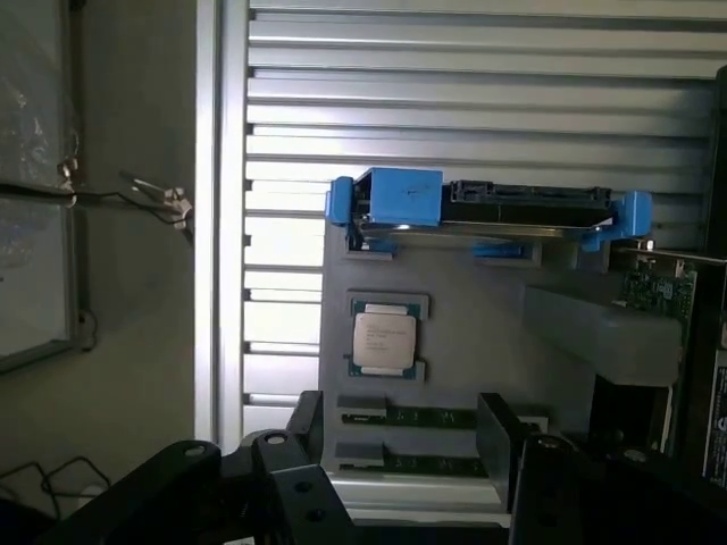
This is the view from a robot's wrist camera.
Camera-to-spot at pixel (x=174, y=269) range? 114.1 cm.
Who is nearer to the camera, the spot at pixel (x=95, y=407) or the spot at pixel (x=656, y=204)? The spot at pixel (x=656, y=204).
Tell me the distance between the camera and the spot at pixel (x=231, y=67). 31.8 cm.
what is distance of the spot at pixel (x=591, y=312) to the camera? 20.9 cm.
